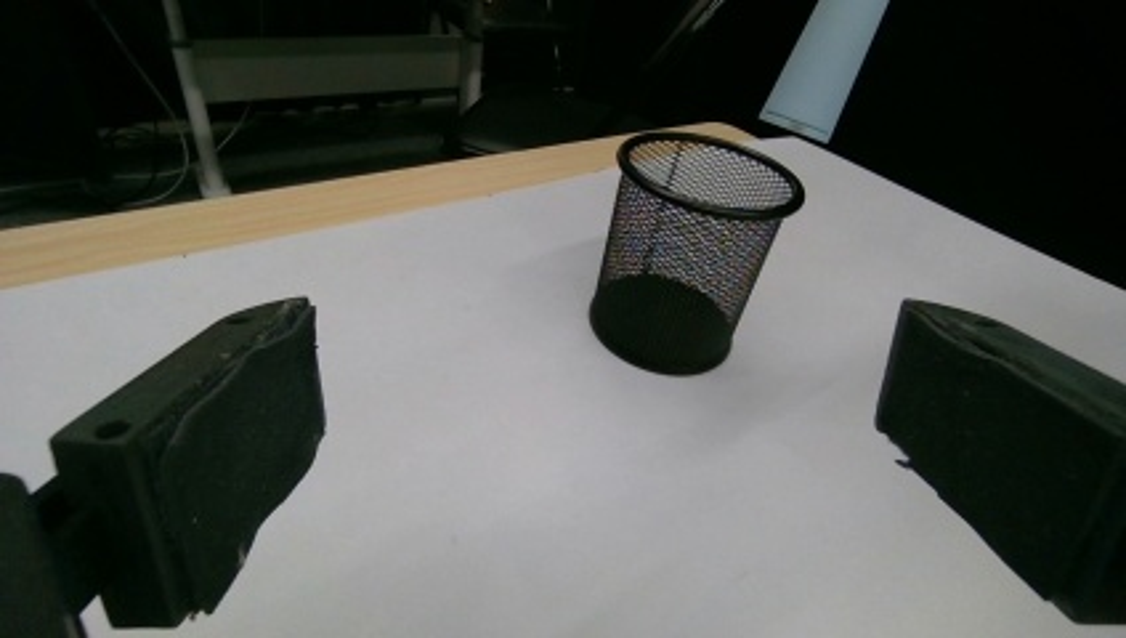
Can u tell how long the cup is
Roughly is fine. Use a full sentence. Along its longest axis, the cup measures 129 mm.
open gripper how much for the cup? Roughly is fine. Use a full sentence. The width of the cup is 75 mm.
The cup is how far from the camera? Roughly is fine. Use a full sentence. The image puts the cup at a depth of 248 mm.
